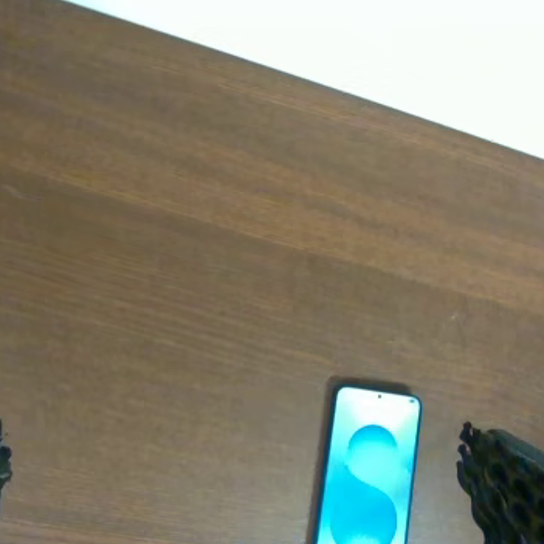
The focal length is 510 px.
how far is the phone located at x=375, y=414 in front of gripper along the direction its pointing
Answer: 24.8 centimeters.
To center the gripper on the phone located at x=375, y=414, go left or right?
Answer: Right.
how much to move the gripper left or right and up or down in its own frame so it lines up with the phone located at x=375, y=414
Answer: Right by 10.7 centimeters, down by 21.2 centimeters.
